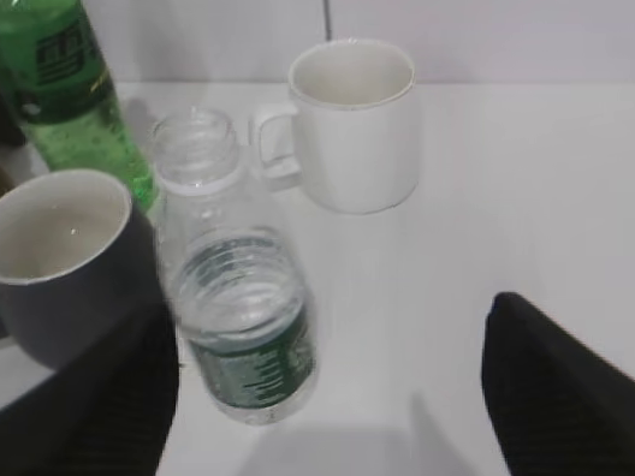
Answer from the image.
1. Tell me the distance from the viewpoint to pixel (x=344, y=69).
392 mm.
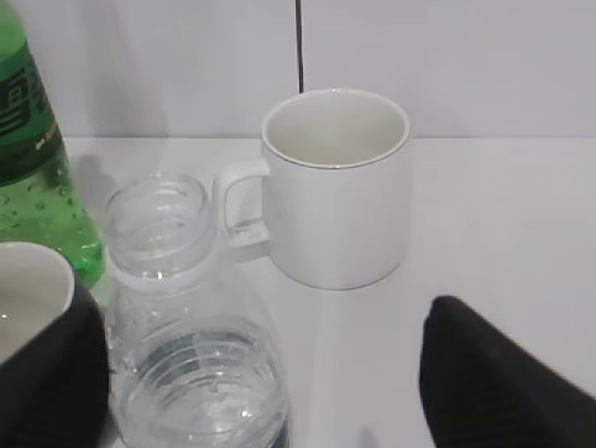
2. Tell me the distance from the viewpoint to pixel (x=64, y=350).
98 mm.
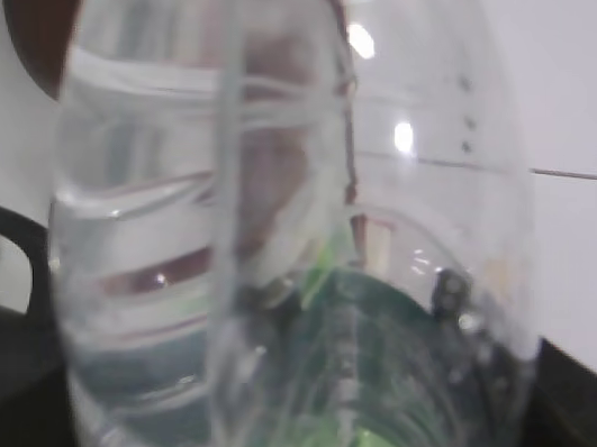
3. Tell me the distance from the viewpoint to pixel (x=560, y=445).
63 mm.
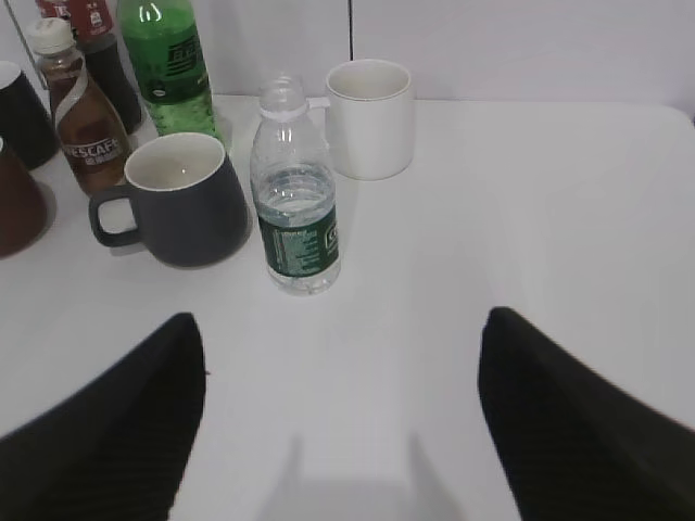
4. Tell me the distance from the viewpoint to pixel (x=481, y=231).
452 mm.
